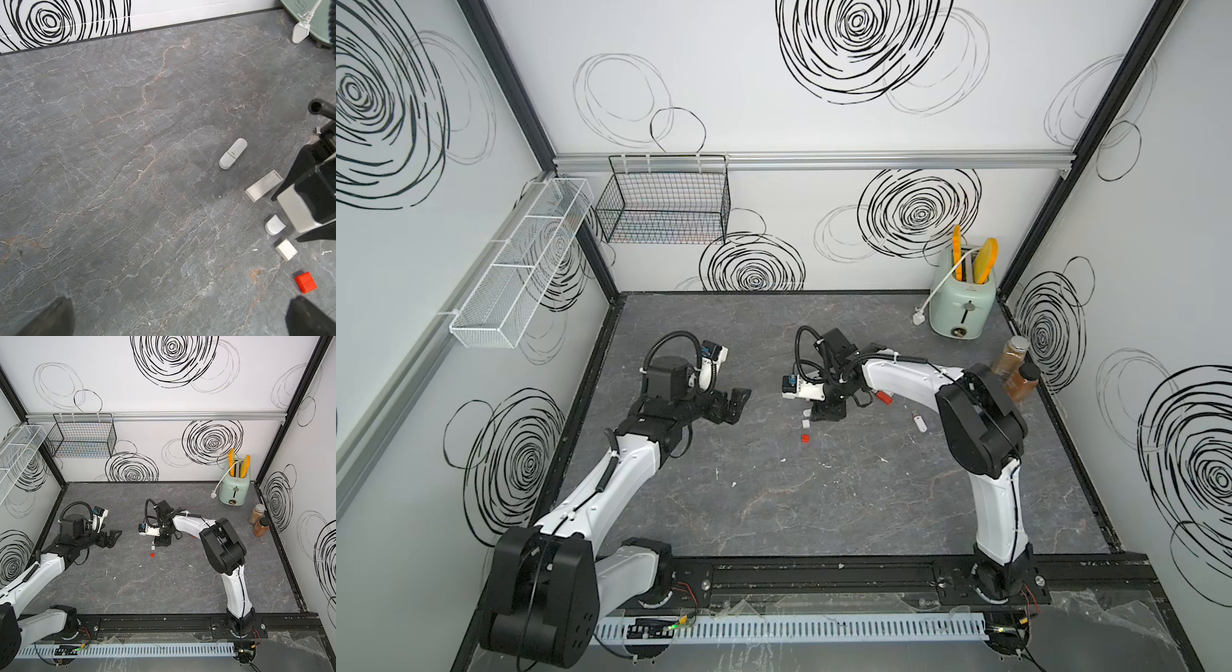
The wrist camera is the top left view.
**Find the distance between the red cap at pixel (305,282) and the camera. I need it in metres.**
0.238 metres.

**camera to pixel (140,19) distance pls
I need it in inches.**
19.0 inches.

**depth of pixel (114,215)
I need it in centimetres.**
26.4 centimetres.

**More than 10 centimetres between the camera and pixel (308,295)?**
Yes.

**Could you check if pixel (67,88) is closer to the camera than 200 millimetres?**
No.

